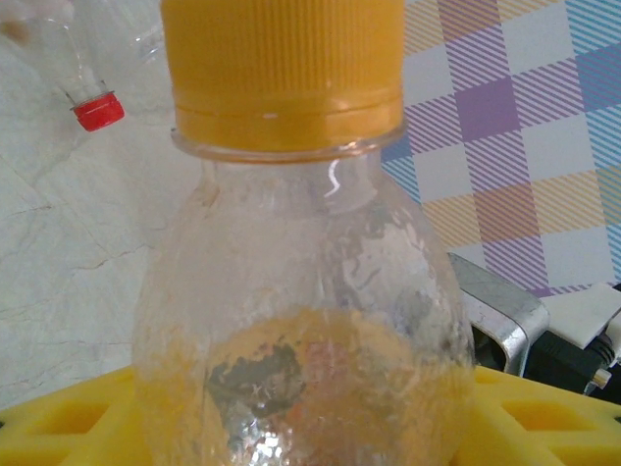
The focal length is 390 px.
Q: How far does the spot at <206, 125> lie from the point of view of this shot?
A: About 6.1 cm.
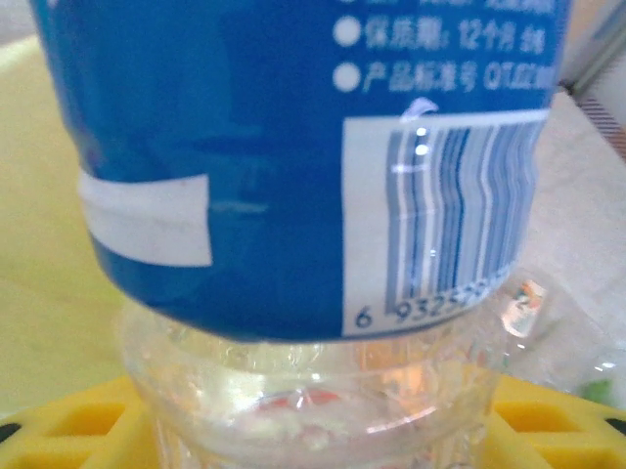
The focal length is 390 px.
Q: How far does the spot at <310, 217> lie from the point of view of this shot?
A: About 6.2 cm.
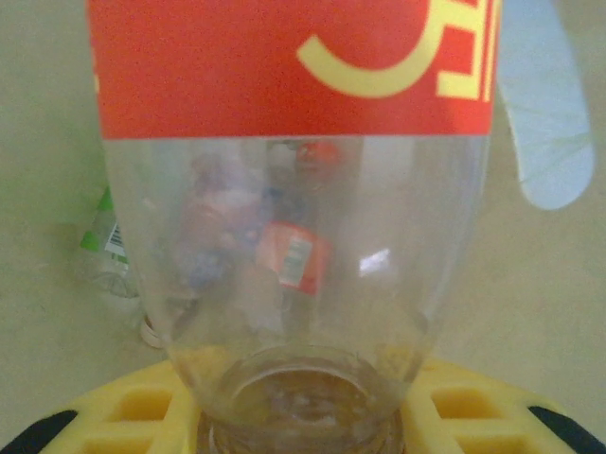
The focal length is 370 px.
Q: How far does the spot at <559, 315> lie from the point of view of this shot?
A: About 13.1 cm.
